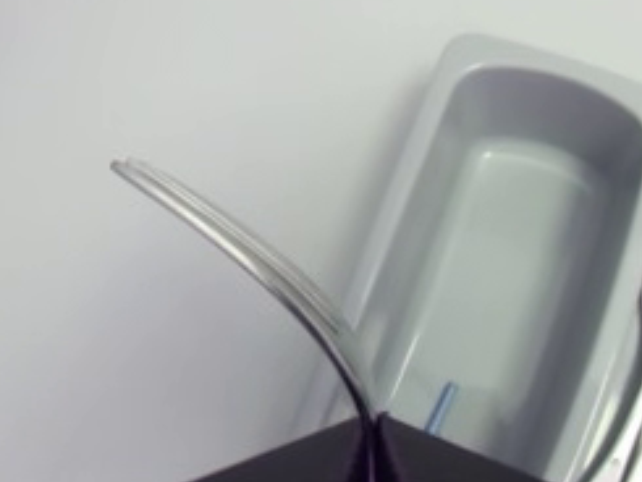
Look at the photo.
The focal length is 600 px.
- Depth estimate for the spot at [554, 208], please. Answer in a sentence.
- The camera is 242 mm from the spot at [554, 208].
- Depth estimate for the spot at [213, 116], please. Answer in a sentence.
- The camera is 304 mm from the spot at [213, 116].
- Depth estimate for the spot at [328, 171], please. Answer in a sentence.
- The camera is 277 mm from the spot at [328, 171].
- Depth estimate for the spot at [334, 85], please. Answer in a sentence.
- The camera is 290 mm from the spot at [334, 85].
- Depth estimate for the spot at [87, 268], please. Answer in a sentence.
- The camera is 298 mm from the spot at [87, 268].
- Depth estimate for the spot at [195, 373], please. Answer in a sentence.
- The camera is 266 mm from the spot at [195, 373].
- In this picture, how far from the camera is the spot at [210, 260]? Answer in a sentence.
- That's 280 mm.
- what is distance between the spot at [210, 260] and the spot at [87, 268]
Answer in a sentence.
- They're about 74 mm apart.
